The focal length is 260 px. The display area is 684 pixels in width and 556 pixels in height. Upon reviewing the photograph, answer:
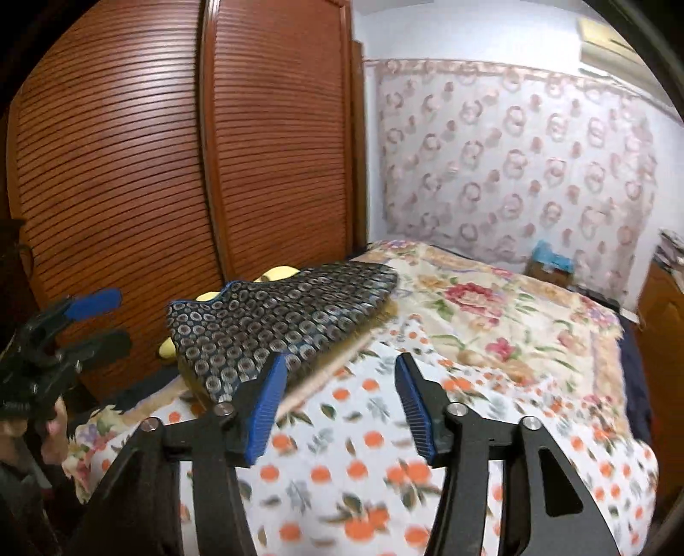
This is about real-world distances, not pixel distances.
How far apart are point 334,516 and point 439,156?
201.4cm

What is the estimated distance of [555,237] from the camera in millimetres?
1321

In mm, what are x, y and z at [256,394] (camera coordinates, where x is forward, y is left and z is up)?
(87, 31, -37)

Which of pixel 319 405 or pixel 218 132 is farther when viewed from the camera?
pixel 218 132

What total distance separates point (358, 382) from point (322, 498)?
0.159 meters

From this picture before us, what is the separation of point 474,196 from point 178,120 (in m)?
1.777

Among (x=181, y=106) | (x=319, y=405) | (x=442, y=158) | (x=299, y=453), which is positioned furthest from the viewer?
(x=442, y=158)

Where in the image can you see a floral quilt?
(492,312)

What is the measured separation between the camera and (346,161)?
1260mm

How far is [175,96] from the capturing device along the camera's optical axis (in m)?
0.557

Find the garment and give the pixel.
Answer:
(282, 317)

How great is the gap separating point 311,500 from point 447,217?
76.79 inches

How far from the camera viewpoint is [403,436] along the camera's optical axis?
0.843 ft

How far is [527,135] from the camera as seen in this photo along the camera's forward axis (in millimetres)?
1183

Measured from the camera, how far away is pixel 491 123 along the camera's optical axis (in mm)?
1304

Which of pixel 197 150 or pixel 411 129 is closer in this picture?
pixel 197 150

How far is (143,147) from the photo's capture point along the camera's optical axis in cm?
55.6

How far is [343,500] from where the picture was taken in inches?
7.57

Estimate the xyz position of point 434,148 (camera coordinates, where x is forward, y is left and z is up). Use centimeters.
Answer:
(164.3, -66.5, 103.5)
